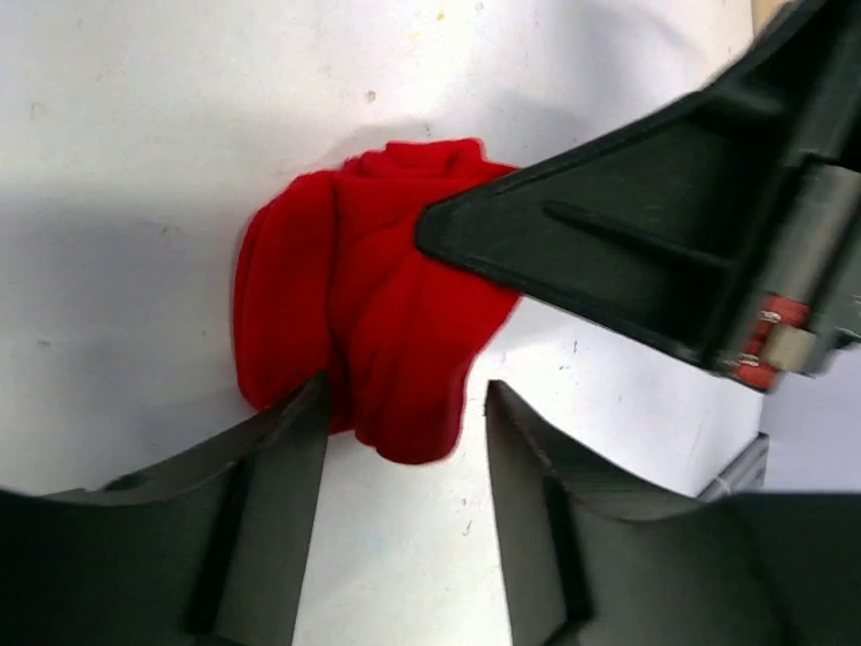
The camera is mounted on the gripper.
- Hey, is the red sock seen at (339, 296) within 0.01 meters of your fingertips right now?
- no
